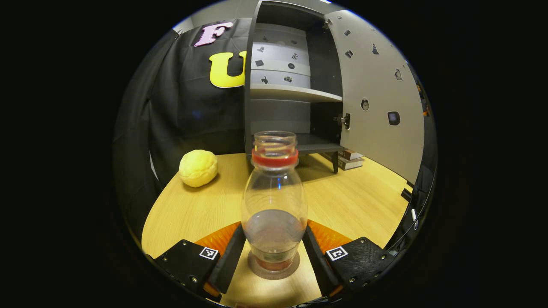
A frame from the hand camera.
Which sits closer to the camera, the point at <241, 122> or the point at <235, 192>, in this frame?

That's the point at <235, 192>.

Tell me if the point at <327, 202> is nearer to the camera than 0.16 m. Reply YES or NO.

NO

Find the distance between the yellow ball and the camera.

That's 0.385 m.

